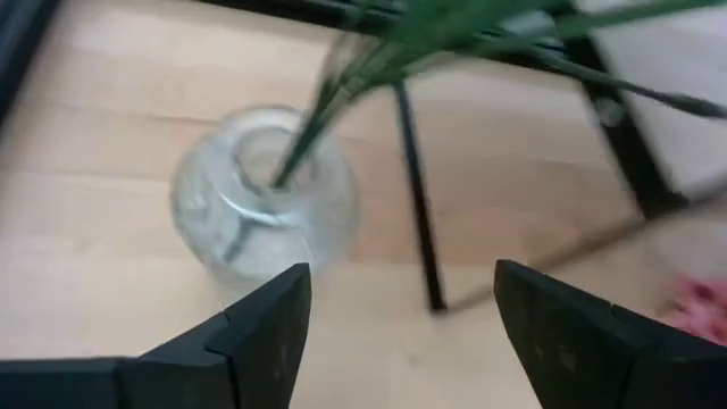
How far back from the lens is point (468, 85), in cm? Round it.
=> roughly 33 cm
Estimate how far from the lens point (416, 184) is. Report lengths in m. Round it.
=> roughly 0.27 m
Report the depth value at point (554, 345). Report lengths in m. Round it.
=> roughly 0.08 m
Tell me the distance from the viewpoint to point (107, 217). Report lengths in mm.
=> roughly 200 mm
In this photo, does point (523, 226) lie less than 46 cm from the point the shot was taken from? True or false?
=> true
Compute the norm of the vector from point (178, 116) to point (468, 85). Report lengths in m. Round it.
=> roughly 0.24 m
